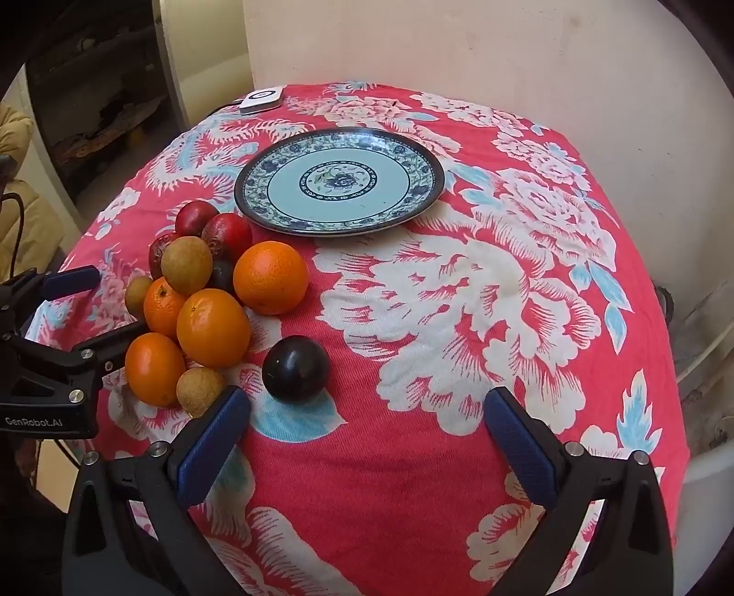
- Range to the point at (136, 302)?
a) 11.7 cm
b) 16.4 cm
- a
- Range to the point at (169, 359)?
a) 6.7 cm
b) 9.7 cm
- b
- Range to the point at (555, 262)?
a) 7.0 cm
b) 15.6 cm
c) 10.5 cm
- b
- Range to the point at (381, 274)?
a) 29.3 cm
b) 14.8 cm
- b
- Range to the point at (218, 503)?
a) 16.1 cm
b) 8.2 cm
- b
- Range to the point at (362, 120)?
a) 123.5 cm
b) 57.6 cm
c) 264.8 cm
d) 26.9 cm
- d
